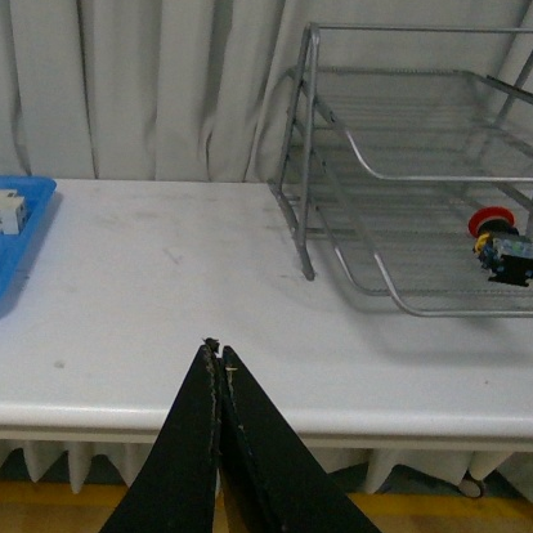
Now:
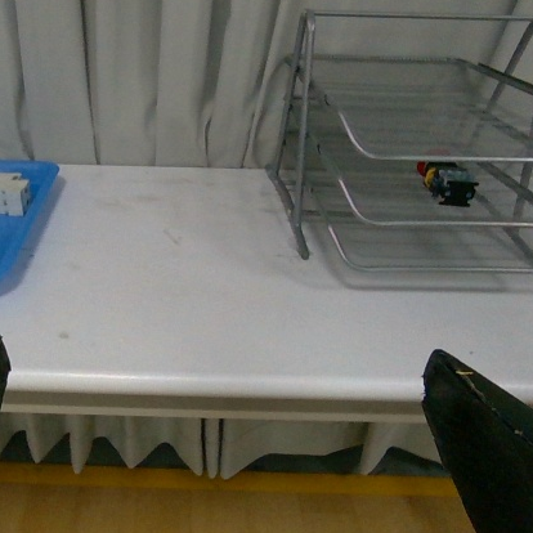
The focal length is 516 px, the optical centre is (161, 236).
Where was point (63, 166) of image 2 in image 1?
[61, 181]
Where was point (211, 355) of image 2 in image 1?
hidden
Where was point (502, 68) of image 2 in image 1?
[512, 81]
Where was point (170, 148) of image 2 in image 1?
[170, 163]
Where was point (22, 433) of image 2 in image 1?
[19, 451]
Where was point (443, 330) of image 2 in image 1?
[455, 358]
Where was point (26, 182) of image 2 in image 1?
[22, 199]
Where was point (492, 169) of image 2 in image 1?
[506, 187]
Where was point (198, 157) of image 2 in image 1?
[199, 171]
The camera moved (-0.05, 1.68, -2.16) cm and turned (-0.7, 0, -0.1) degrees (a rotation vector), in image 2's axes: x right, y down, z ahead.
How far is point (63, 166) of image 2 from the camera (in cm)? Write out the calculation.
Same point in image 1: (61, 181)
Lens distortion: small
With the camera's turn undone = (61, 181) rotated by (0.7, 0, 0.1) degrees = (61, 174)
Disparity in y = 174 - 166 = 8 px, too small to triangulate
Estimated depth ~ 84.3 cm
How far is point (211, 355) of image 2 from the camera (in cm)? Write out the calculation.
Same point in image 1: hidden, so can't triangulate
Estimated depth ~ 47.1 cm
